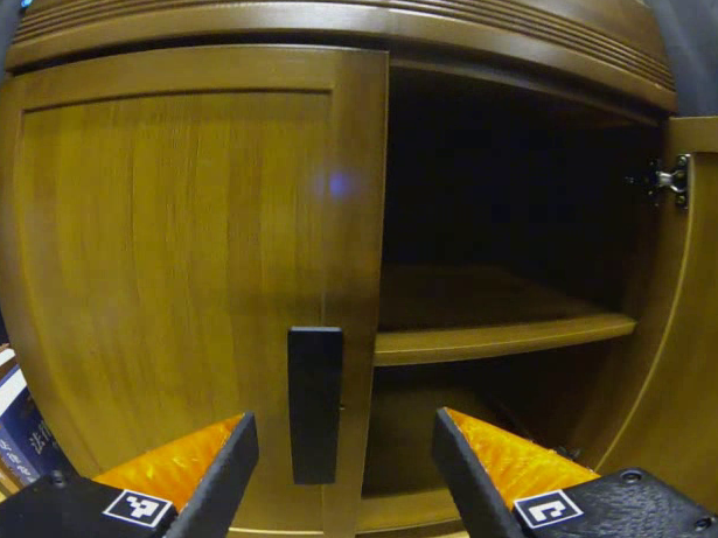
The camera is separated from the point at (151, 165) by 180 millimeters.
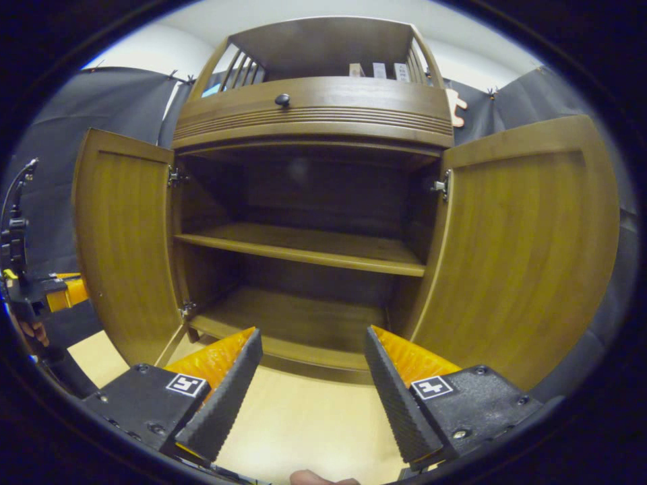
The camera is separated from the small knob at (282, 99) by 299 millimeters.
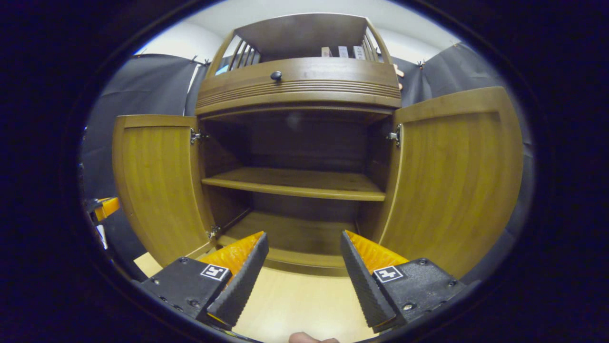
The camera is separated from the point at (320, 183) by 444 millimeters.
